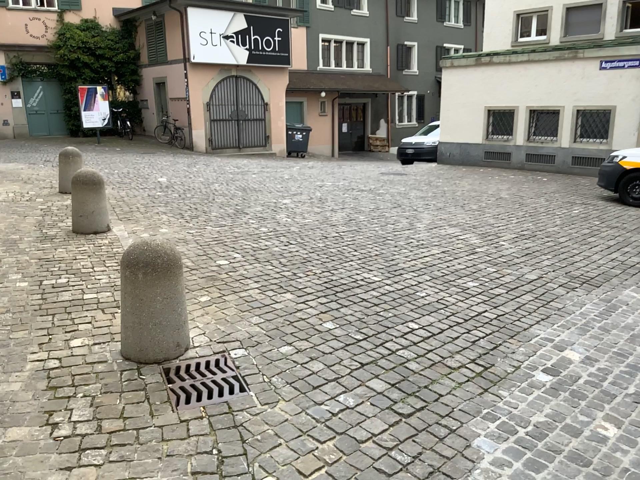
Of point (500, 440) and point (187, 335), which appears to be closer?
point (500, 440)

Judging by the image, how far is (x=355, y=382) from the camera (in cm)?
297

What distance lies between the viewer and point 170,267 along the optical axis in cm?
298

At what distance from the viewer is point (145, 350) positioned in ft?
9.91

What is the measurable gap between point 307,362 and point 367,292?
54.5 inches

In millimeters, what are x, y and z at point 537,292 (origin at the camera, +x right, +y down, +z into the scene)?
(1979, 464, 4766)

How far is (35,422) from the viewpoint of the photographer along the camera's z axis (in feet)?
8.18

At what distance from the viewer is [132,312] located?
2.99 metres

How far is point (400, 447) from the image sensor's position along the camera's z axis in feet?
7.99

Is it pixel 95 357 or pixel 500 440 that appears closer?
pixel 500 440

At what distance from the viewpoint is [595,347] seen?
3744mm

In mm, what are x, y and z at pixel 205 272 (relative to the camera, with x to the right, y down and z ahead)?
(-948, 279, 4641)

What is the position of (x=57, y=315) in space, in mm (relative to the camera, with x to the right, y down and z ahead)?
(-1789, 520, 3736)

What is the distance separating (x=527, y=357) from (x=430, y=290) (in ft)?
4.06

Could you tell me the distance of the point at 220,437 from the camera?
241 cm

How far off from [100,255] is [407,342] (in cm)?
304

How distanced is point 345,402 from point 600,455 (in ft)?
4.01

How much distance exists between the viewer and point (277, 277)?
4.65 metres

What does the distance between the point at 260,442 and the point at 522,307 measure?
9.17ft

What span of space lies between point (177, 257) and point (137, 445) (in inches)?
41.2
